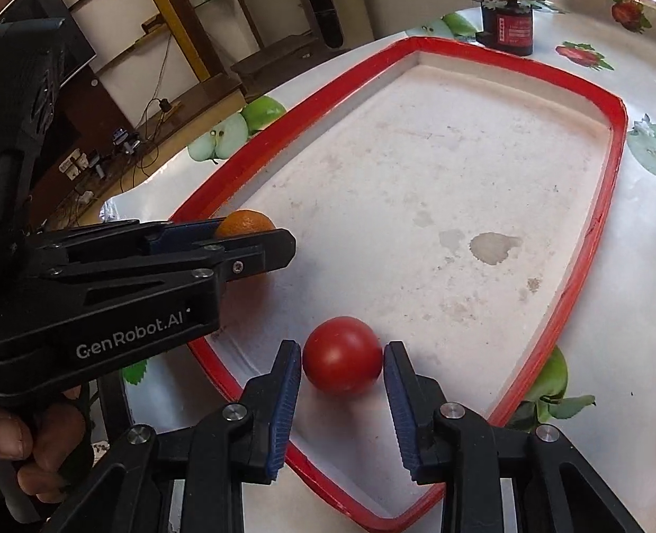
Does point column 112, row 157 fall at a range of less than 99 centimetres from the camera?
No
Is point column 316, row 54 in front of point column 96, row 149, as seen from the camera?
Yes
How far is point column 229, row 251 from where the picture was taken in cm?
13.1
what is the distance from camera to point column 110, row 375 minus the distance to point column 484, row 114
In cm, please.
-6.4
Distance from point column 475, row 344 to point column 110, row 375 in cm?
18.1
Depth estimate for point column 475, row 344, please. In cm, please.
12.8
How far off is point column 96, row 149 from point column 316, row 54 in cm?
135.3
